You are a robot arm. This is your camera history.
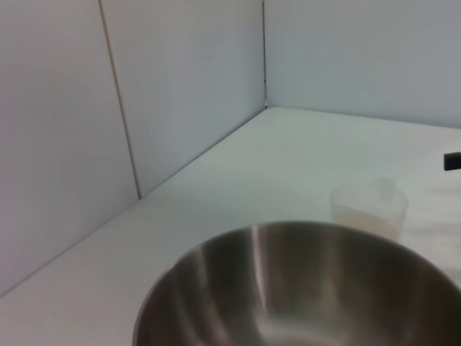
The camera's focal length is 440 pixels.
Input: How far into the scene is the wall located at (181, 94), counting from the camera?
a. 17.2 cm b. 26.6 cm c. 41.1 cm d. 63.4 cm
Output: d
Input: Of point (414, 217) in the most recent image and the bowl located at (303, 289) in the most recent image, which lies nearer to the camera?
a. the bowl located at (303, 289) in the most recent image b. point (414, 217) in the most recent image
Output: a
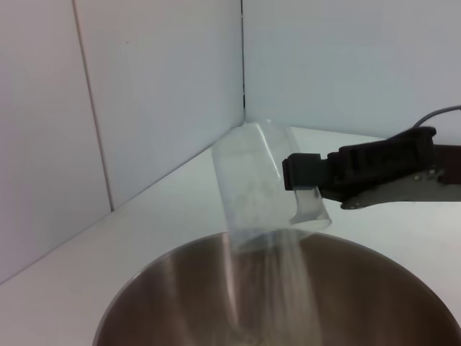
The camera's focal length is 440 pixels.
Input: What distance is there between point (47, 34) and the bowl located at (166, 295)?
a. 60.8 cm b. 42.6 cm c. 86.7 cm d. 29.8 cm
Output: d
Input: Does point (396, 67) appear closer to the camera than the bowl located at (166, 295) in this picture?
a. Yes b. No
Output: b
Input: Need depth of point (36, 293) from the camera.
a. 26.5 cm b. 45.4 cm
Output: b
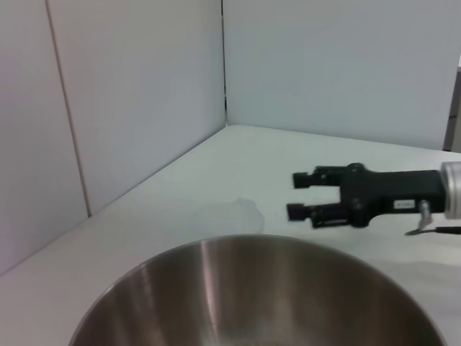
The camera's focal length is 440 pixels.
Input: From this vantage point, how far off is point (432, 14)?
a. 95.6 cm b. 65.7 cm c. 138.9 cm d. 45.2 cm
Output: b
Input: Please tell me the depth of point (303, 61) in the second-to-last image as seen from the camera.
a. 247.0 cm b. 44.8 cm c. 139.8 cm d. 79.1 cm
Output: d
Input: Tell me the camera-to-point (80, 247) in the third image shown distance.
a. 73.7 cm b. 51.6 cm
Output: b
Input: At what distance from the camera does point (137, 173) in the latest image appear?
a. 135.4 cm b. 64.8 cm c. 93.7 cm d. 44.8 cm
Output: b
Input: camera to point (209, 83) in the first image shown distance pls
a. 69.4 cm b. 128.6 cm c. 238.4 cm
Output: a
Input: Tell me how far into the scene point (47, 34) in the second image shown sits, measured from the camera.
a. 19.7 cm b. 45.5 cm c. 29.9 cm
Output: b
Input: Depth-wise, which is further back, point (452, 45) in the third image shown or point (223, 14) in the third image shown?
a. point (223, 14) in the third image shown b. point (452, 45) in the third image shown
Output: a
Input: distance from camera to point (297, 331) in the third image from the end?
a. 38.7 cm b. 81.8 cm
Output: a
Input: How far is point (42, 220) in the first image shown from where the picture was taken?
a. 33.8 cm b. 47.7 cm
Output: b
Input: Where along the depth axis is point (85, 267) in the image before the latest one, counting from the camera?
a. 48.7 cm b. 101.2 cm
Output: a
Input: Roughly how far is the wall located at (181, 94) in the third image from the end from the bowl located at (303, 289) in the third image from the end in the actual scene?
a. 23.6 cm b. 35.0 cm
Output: b
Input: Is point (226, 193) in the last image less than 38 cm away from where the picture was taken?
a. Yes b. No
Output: b
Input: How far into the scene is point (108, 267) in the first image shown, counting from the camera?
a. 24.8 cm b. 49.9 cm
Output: b
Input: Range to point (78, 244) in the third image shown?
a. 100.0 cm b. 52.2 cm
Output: b
